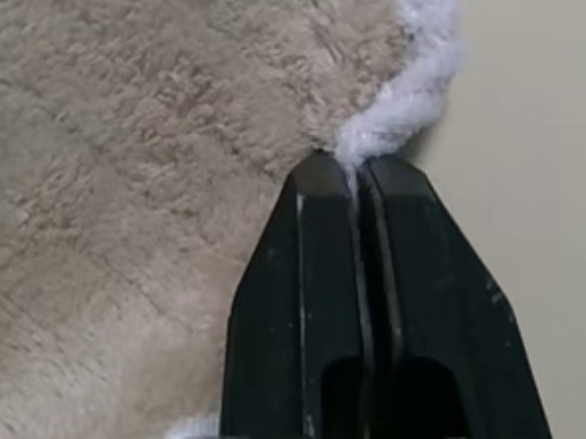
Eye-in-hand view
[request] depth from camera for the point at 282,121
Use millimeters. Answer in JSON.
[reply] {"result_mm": 142}
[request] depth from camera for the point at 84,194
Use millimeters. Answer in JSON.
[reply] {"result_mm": 144}
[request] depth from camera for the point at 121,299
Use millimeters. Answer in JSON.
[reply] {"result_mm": 143}
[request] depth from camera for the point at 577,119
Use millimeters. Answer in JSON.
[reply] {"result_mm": 121}
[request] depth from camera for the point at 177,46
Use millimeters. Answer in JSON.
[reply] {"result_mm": 145}
